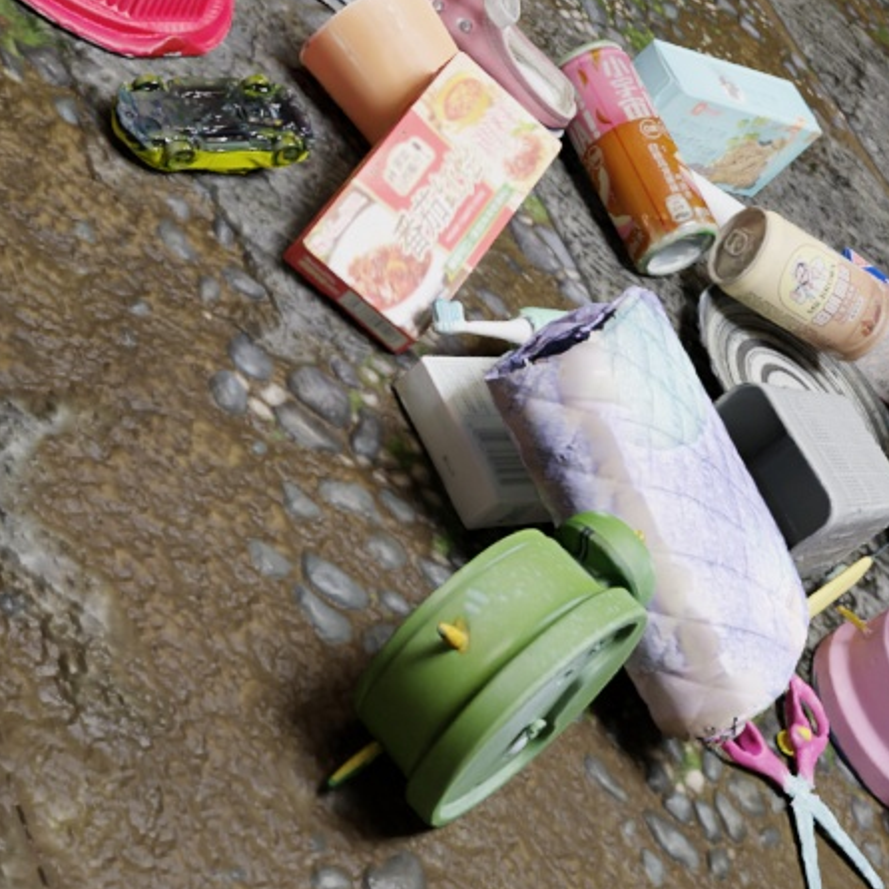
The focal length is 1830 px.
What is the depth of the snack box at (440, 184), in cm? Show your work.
Edges: (517, 102), (341, 308)
Physical size ≈ 13.6 cm
Size in pixels = √((517 - 341)² + (308 - 102)²) = 271 px
Depth = focal length · physical size / size in pixels = 1830 · 13.6 / 271 = 91.8 cm
